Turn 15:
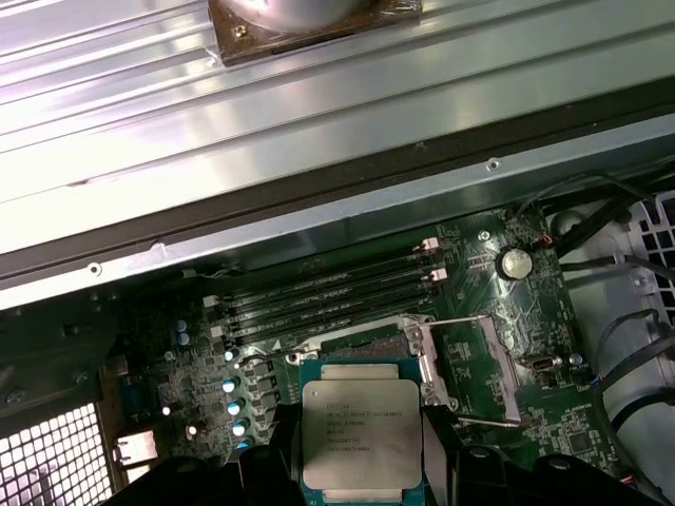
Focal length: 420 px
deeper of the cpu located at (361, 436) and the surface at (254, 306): surface at (254, 306)
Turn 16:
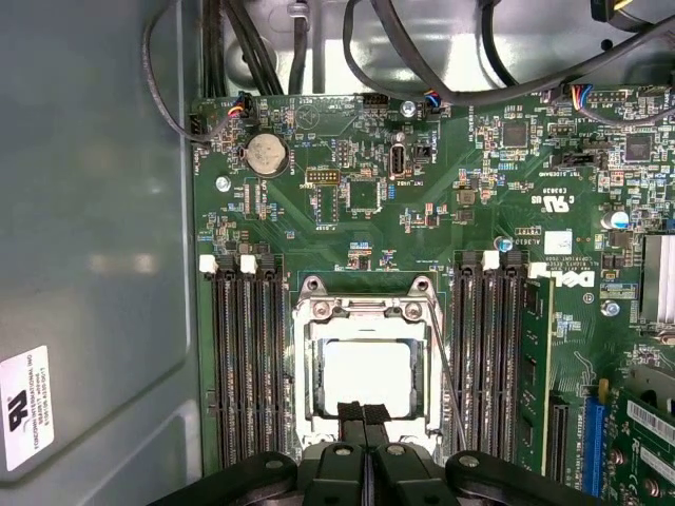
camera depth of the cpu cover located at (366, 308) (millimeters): 210
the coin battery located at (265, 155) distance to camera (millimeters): 207
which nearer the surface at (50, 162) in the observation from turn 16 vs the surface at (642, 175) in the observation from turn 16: surface at (50, 162) in the observation from turn 16
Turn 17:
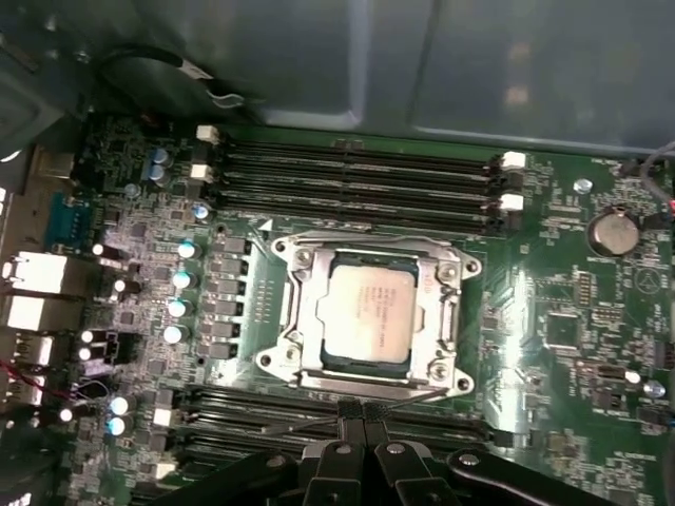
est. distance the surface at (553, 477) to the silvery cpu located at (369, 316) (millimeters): 111
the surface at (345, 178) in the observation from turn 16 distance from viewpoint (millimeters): 211
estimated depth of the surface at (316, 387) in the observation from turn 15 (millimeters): 151
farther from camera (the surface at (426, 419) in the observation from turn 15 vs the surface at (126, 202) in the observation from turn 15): surface at (126, 202) in the observation from turn 15
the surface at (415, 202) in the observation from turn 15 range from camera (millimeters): 143
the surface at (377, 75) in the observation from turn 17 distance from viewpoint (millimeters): 167
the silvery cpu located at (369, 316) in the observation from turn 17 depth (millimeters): 194
